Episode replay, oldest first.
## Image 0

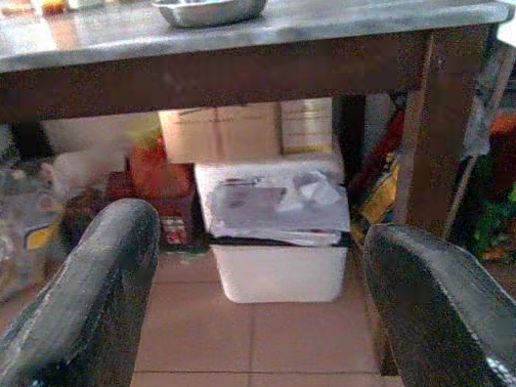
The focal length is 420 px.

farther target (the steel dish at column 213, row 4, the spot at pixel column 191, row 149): spot at pixel column 191, row 149
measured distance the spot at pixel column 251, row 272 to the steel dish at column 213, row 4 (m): 0.67
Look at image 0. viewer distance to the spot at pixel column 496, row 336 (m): 0.06
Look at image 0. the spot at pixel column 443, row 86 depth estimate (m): 0.53
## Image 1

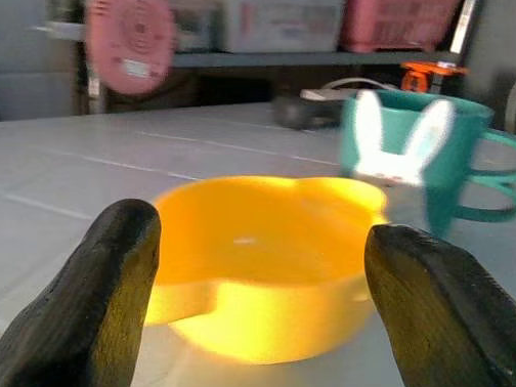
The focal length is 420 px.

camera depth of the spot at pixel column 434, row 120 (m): 0.23
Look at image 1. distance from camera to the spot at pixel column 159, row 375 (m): 0.17
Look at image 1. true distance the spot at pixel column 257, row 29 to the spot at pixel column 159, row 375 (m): 0.62
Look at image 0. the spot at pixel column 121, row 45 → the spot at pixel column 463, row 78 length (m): 0.41
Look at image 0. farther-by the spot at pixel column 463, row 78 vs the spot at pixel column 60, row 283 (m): 0.45
